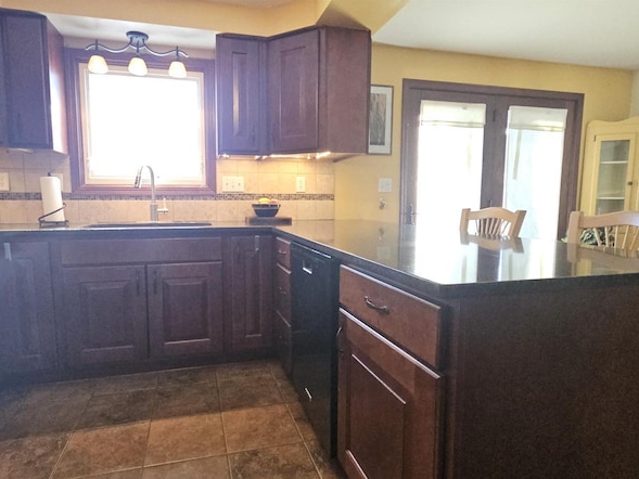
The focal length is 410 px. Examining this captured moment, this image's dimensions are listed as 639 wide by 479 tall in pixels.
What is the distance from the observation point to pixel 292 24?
2585 millimetres

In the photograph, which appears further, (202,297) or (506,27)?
(506,27)

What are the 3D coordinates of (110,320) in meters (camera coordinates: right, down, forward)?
(-1.16, 0.45, 2.29)

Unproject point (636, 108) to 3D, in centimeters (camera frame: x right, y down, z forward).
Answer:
(294, -121, 378)

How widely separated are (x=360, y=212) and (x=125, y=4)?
2039mm

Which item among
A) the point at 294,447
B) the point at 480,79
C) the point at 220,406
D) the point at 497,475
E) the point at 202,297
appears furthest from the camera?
the point at 480,79

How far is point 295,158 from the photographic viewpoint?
3.02m

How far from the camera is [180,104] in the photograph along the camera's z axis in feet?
9.42

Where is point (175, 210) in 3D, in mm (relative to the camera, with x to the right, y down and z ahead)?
(-999, -199, 2865)

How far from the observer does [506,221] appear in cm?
226

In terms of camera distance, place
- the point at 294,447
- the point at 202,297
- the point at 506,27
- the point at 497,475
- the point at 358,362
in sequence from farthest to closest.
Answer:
the point at 506,27
the point at 202,297
the point at 294,447
the point at 358,362
the point at 497,475

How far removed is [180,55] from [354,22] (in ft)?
3.91

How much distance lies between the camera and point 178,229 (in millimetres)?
2324

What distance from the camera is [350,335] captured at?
4.25 ft

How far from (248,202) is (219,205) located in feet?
0.68

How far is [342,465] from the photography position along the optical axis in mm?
1429

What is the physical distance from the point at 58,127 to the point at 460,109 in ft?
9.72

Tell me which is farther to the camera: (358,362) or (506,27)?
(506,27)

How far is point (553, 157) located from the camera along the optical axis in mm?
3711

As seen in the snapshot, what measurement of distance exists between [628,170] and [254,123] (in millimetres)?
3274

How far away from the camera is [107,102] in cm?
276

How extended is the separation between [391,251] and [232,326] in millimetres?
1484

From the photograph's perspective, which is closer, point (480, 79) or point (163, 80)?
point (163, 80)
